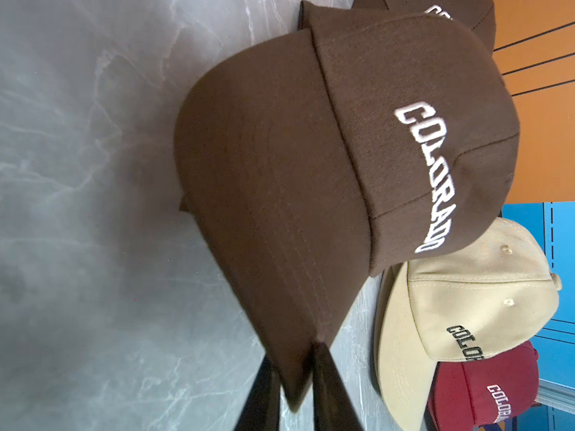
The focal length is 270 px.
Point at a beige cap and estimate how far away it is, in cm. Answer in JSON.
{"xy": [471, 301], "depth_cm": 25.7}
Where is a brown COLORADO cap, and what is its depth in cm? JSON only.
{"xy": [348, 133], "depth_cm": 12.3}
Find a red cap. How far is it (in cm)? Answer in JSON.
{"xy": [482, 392], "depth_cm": 37.3}
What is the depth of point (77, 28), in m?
0.101
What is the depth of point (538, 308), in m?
0.252
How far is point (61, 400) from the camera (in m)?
0.095
